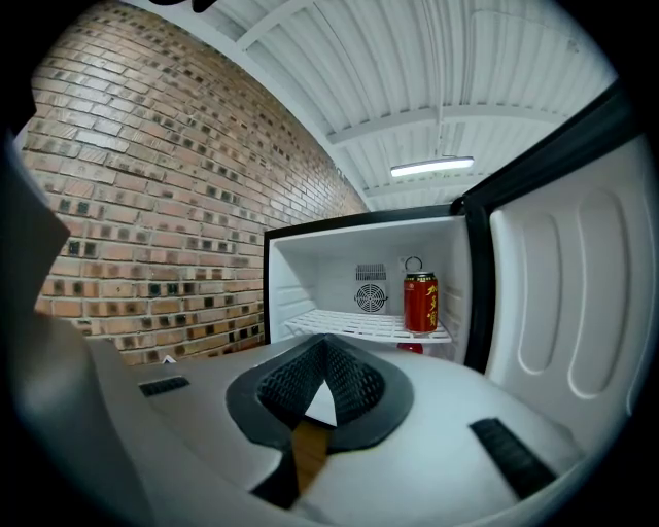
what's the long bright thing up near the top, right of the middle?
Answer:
it's a tube-style light on the ceiling.
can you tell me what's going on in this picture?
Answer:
a gripper is in front of an open mini fridge with a red can on its shelf, next to a brick wall.
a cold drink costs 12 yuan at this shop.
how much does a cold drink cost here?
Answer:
it costs 12 yuan.
Determine the additional camera distance of the point at [353, 177] over the tall red can at [420, 302]. Round it.
Answer:
about 193 cm
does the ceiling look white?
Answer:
yes, it's white
